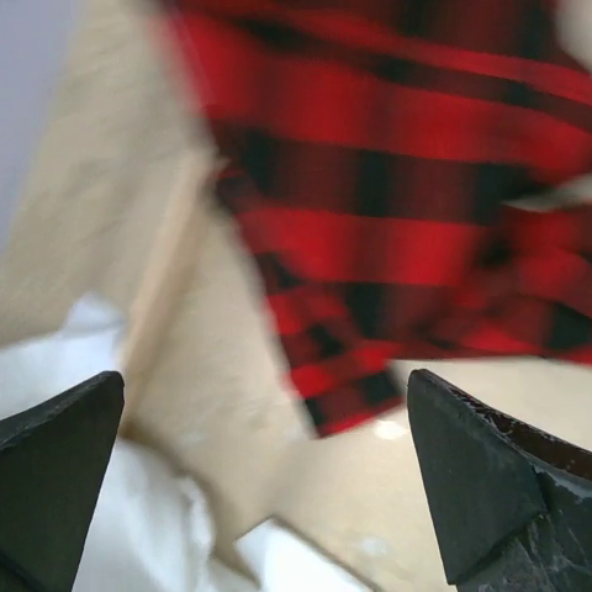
Relative to the end effector, the plaid cloth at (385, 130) falls on the right.
In the gripper's forward direction, the gap from the tips to the plaid cloth measures 0.187 metres.
